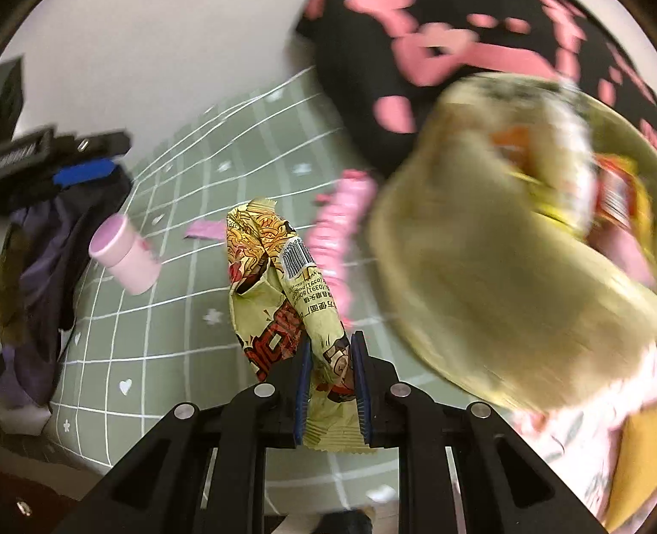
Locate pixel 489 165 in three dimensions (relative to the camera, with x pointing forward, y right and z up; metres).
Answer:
(0.092, 0.069, 0.044)

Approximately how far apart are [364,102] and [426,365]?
0.213 metres

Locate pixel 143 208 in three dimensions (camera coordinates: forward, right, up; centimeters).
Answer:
(29.7, -25.8, 8.4)

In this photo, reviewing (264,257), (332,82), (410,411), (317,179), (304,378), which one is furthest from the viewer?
(317,179)

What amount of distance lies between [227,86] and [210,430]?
0.373 m

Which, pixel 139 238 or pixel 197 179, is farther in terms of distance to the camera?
pixel 197 179

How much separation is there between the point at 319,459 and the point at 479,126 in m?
0.221

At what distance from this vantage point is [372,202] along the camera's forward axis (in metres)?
0.224

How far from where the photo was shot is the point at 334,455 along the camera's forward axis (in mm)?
133

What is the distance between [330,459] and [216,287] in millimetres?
162

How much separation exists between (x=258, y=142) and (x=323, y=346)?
9.83 inches

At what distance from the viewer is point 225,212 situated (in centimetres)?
26.5

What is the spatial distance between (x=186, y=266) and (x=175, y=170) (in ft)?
0.572

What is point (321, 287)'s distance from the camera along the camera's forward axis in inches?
4.83

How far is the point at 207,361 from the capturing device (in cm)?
17.5

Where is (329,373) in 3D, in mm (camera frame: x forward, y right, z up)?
(106, 0, -45)

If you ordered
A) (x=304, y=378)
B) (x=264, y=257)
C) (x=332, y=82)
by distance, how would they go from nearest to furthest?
(x=304, y=378)
(x=264, y=257)
(x=332, y=82)

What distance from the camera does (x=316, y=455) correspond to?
13.4cm

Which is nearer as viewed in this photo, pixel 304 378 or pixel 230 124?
pixel 304 378

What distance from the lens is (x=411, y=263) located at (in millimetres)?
158

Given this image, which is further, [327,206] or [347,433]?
[327,206]

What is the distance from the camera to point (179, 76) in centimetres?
24.0

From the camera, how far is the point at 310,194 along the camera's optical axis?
263mm
